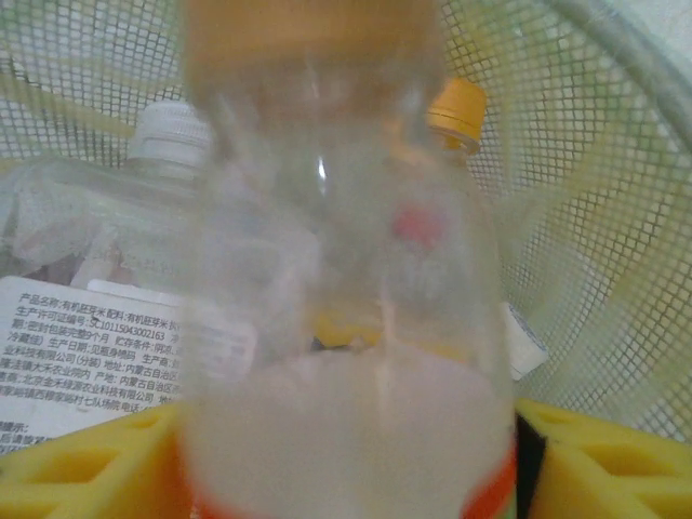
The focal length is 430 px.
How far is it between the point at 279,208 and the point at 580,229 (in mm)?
105

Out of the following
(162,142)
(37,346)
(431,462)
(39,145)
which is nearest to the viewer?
(431,462)

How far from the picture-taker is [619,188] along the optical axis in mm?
124

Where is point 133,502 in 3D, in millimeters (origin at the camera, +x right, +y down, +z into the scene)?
(-32, 37, 65)

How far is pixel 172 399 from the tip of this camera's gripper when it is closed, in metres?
0.043

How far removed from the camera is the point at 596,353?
144 millimetres

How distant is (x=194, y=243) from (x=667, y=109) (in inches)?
4.76

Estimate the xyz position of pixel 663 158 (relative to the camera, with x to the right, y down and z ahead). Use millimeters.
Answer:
(81, -26, 105)

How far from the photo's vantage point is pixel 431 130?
0.137m

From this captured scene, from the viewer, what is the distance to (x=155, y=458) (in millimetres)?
71

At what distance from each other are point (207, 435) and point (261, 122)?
0.087m

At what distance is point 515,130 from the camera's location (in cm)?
14.8

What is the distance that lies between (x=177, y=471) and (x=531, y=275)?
0.153 m

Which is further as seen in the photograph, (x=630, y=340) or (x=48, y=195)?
(x=630, y=340)

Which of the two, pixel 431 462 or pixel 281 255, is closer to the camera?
pixel 431 462

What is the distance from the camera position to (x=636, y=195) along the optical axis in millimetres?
119

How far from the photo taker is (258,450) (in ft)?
0.216

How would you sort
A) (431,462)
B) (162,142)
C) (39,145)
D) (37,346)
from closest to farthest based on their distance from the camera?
(431,462) < (37,346) < (162,142) < (39,145)

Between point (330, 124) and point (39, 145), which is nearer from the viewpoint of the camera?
point (330, 124)

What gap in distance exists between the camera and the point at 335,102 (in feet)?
0.407

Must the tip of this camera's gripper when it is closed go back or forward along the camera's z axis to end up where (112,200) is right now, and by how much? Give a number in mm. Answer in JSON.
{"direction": "forward", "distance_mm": 18}

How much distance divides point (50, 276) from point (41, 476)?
5.2 centimetres

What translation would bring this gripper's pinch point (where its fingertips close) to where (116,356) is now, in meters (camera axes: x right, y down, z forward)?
(-0.055, -0.012, 0.008)

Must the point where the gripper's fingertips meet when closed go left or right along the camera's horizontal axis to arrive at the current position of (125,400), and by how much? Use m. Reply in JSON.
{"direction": "left", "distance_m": 0.052}

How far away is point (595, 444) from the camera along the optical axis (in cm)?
6.9

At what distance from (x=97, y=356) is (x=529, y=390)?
0.157 meters

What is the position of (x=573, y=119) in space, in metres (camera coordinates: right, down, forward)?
(0.069, -0.042, 0.125)
